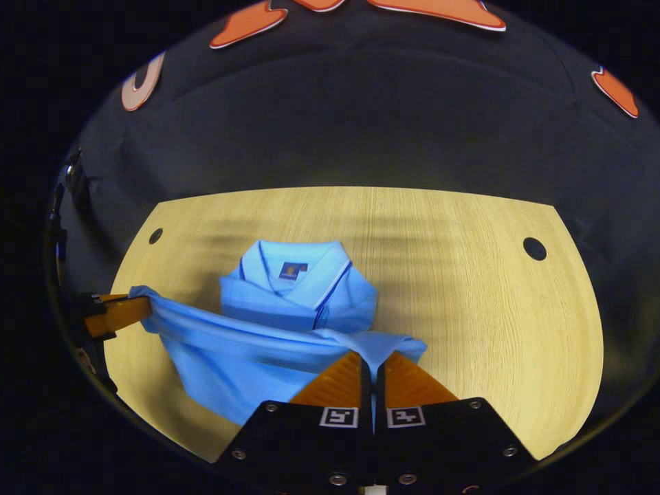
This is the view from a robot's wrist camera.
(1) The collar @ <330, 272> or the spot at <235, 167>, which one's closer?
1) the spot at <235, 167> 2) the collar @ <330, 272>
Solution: 2)
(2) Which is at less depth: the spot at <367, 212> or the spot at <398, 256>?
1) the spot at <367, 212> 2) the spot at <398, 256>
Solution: 2)
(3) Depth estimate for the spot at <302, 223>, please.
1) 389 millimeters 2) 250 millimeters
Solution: 1)
